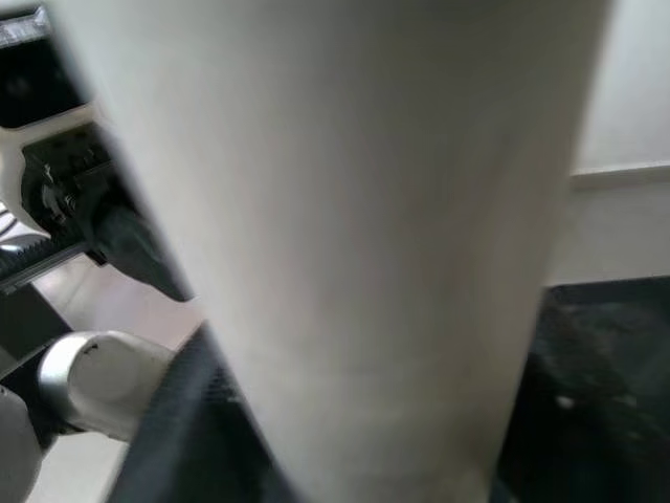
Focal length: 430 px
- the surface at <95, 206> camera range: 6.3 in
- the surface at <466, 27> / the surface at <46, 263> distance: 7.3 in
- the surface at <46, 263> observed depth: 6.7 in
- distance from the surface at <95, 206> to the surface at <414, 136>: 6.1 in
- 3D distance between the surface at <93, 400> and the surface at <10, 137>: 7.4 in
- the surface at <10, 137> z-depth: 5.9 in
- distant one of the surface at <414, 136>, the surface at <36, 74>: the surface at <36, 74>
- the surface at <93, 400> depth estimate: 10.7 in
